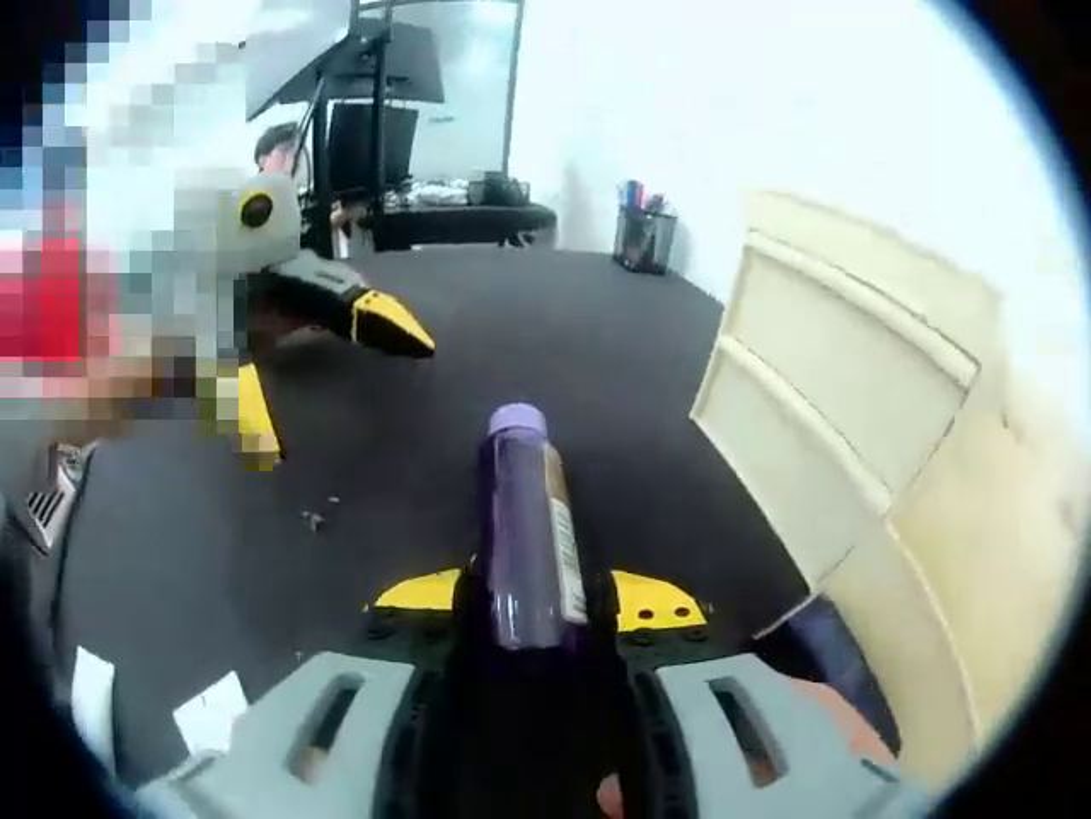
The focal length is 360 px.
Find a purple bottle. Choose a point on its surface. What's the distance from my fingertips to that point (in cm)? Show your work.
Where the fingertips would meet: pixel (572, 556), depth: about 12.8 cm
Purple bottle: pixel (529, 546), depth: about 9.9 cm
Forward = object depth - fingertip depth = 9.9 - 12.8 = -2.9 cm
Right of the fingertips: about -1.5 cm
Down from the fingertips: about -1.5 cm
Total distance = sqrt(forward^2 + right^2 + down^2) = sqrt((-2.9)^2 + (-1.5)^2 + (-1.5)^2) = 3.6 cm
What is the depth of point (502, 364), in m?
0.247
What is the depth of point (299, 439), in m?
0.167
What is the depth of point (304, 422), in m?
0.178
